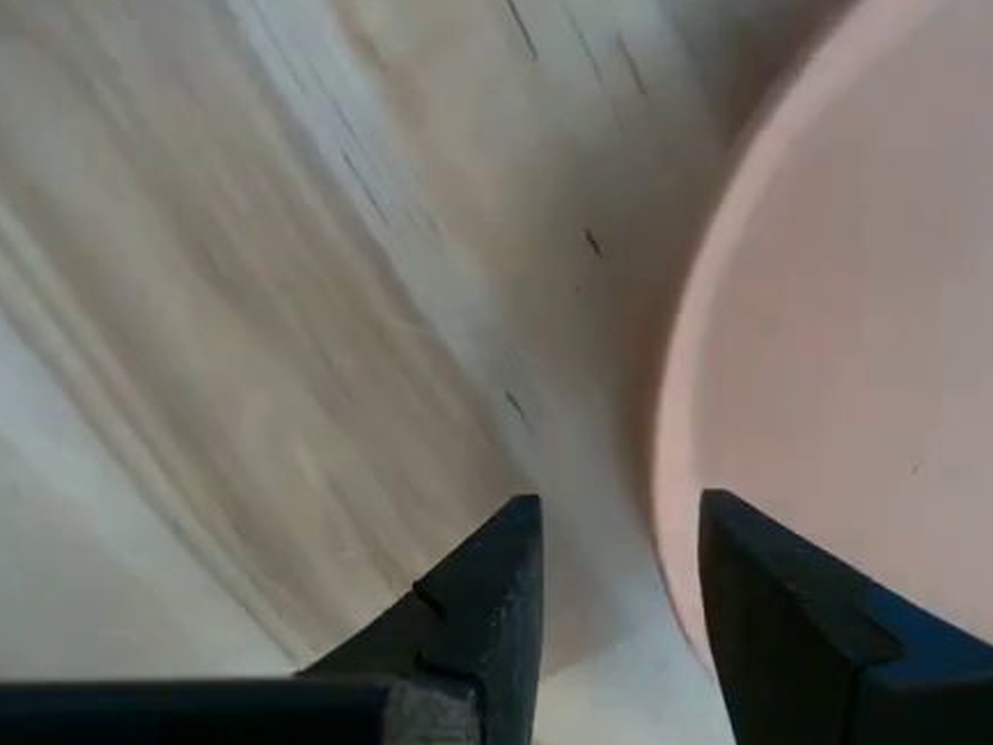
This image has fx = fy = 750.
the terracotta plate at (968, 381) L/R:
right
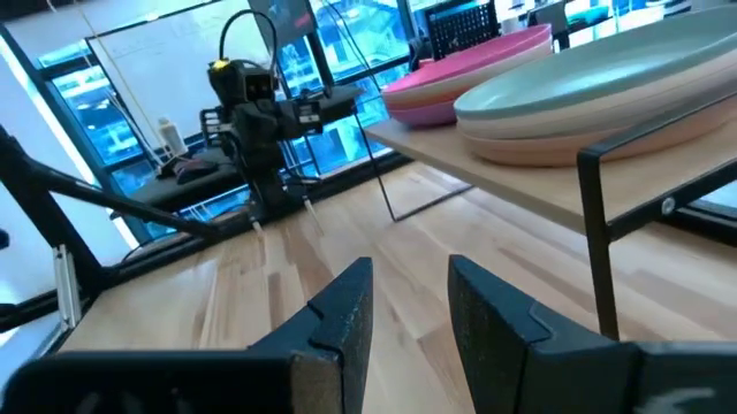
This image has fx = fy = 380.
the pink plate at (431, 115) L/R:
right
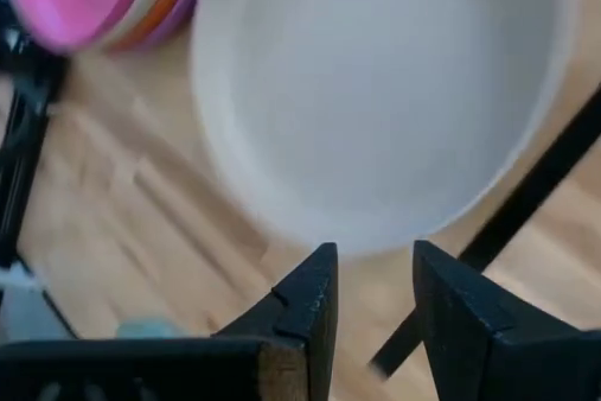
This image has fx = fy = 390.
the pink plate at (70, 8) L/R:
left
